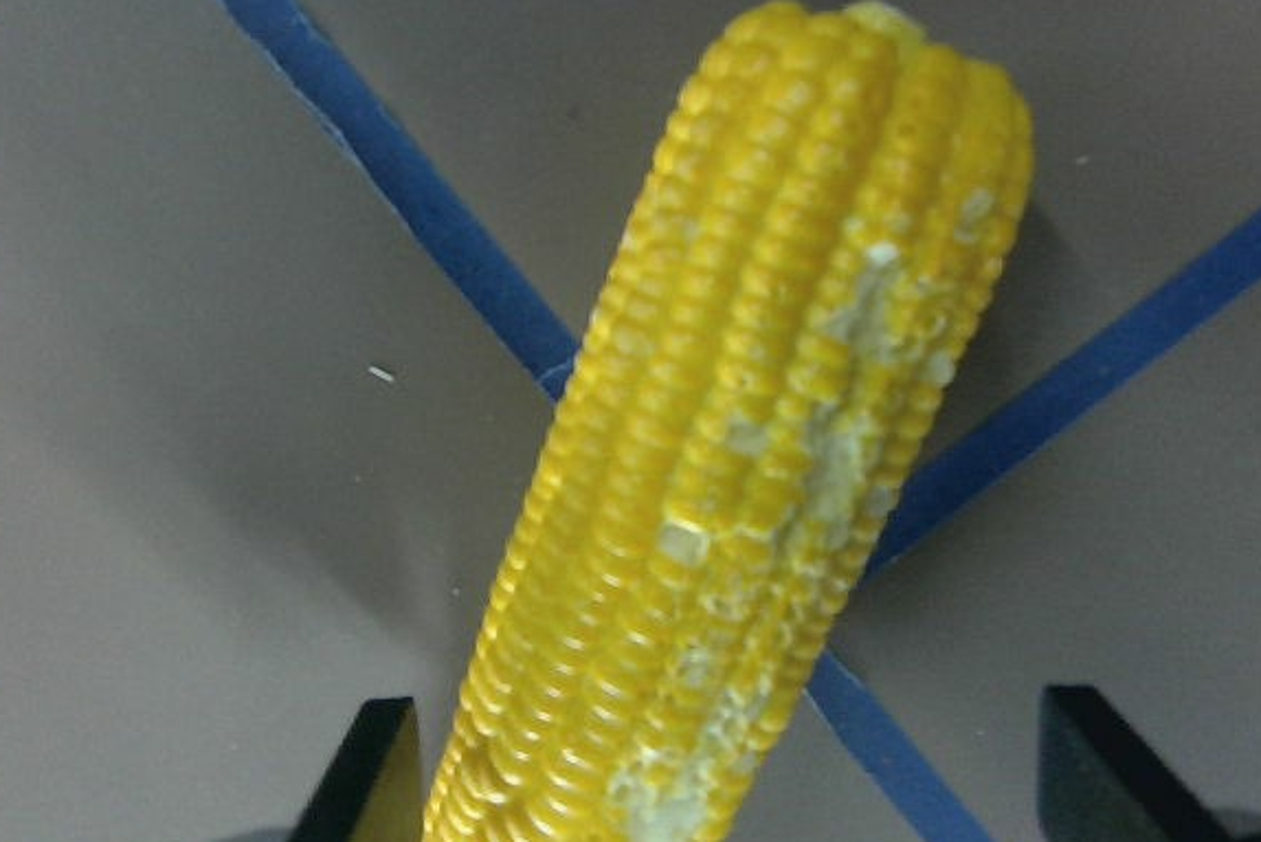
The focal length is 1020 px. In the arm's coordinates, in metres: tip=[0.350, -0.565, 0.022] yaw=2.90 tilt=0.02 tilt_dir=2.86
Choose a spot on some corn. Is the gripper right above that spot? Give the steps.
Corn: at (824, 223)
Where the gripper would land: (722, 714)
Gap right in the picture ≈ 0.012 m
Gap up in the picture ≈ 0.077 m
Picture right, in the arm's axes = (cos(yaw), sin(yaw)) = (cos(2.90), sin(2.90)) = (-0.971, 0.239)
Picture up, in the arm's axes = (-sin(yaw), cos(yaw)) = (-0.239, -0.971)
Move = gap right × picture right + gap up × picture up = 0.012 × (-0.971, 0.239) + 0.077 × (-0.239, -0.971) = (-0.030, -0.072) m
Target = tip + move = (0.350, -0.565) + (-0.030, -0.072) = (0.320, -0.637) m
Length of the move = √((-0.030)² + (-0.072)²) = 0.078 m
Lined up (within 0.02 m)? 0.078 ≥ 0.02, so no
